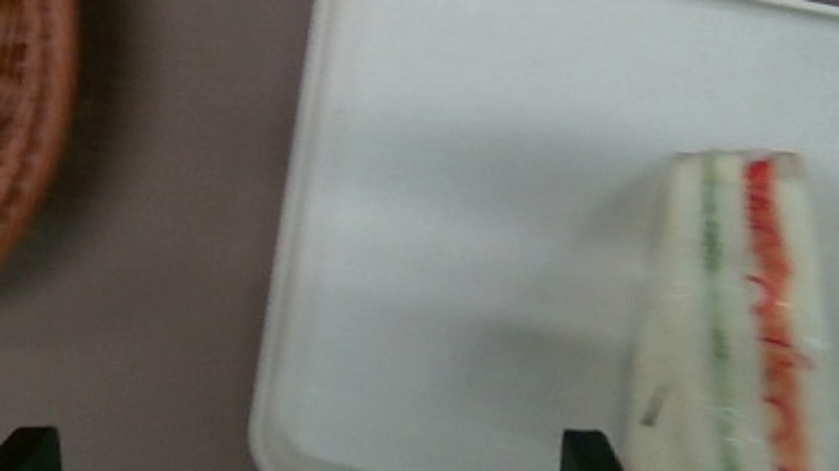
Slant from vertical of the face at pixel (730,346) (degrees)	47°
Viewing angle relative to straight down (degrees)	19°
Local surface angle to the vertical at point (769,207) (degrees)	39°
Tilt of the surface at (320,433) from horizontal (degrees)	1°
